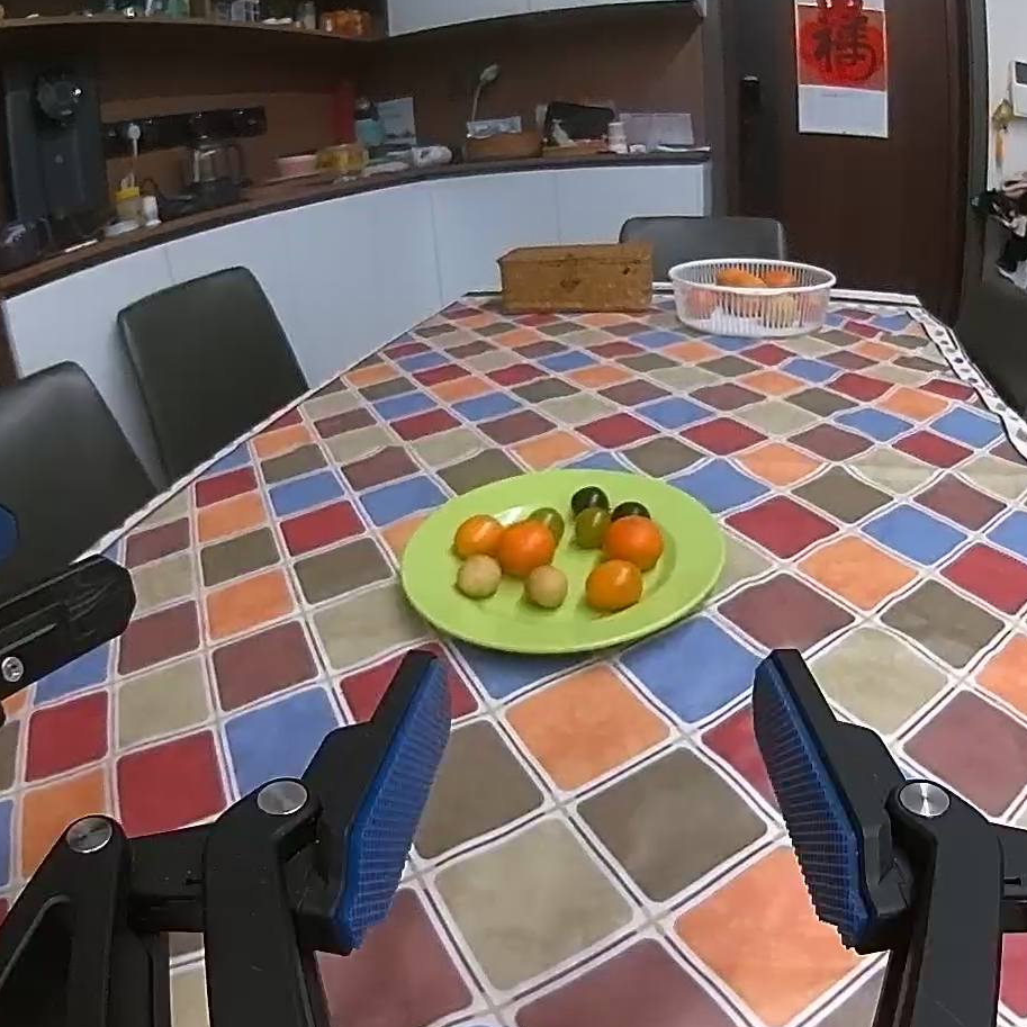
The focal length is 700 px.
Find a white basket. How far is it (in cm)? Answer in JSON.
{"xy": [749, 297], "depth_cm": 92.5}
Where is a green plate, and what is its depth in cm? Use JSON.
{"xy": [682, 597], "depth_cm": 41.4}
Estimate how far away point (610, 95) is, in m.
2.107
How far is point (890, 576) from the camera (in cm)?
45.0
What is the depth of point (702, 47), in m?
1.978
